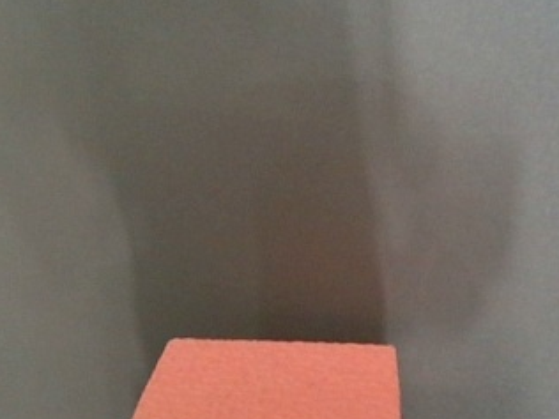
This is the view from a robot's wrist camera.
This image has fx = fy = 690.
Query: What's the straight distance from pixel 140,354 over to pixel 395,92?
A: 1.9 inches
B: 4.3 inches
C: 2.9 inches
Result: B
Query: Could you estimate how far pixel 140,354 is from the camera?
A: 8.2 inches
B: 34.1 inches
C: 21.2 inches
D: 13.2 inches
Result: A
Query: Relative to pixel 395,92, how far back does pixel 237,320 sit?
A: 0.5 inches
B: 1.1 inches
Result: B
Query: What depth would a depth sensor at the camera report for pixel 439,83?
A: 3.3 inches
B: 0.8 inches
C: 1.7 inches
D: 6.4 inches
Result: D
Query: From where this photo was taken, how far away is pixel 4,82?
A: 7.8 inches
B: 3.6 inches
Result: A
Query: Check whether the distance from the camera to pixel 197,89 is below 4 inches.
A: Yes
B: No
Result: B
Query: Can you tell how far pixel 393,41 is from the camera?
A: 6.5 inches
B: 3.8 inches
C: 18.8 inches
D: 11.0 inches
Result: A
